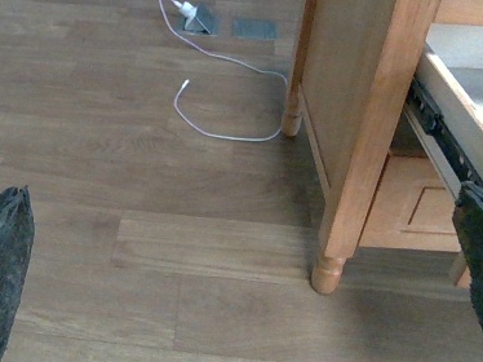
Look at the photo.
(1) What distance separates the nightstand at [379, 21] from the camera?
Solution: 19.0 in
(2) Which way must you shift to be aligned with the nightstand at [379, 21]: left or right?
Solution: right
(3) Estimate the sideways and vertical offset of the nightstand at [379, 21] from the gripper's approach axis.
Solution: 6.9 in to the right, 4.1 in down
